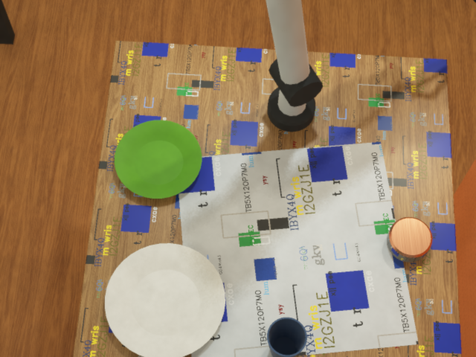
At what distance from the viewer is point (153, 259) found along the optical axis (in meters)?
1.702

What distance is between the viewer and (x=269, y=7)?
1.448 meters

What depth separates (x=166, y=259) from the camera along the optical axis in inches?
67.07

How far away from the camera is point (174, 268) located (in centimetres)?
170.2

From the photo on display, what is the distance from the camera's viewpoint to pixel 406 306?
168.4 centimetres

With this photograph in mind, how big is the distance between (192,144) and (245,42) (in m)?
1.276

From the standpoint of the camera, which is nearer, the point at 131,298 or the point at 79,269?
the point at 131,298

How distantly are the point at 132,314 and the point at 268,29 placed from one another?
1.602 metres

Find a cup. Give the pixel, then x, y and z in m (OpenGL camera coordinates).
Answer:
[286,337], at (0.092, -0.299, -1.650)

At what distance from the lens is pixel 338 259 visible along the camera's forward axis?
1.721 m

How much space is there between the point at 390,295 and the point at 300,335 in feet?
0.701

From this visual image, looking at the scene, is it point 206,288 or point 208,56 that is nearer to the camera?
point 206,288

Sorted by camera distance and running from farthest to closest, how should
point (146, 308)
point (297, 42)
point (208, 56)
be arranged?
point (208, 56), point (146, 308), point (297, 42)

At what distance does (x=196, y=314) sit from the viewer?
166.5 centimetres

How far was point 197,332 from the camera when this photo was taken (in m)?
1.643

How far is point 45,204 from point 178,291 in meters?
1.174

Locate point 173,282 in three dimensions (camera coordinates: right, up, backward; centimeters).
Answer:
(-12.4, -20.0, -169.2)

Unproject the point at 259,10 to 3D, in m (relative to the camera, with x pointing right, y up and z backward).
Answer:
(0.074, 0.586, -3.062)

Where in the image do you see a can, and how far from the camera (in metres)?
(409, 239), 1.703 metres
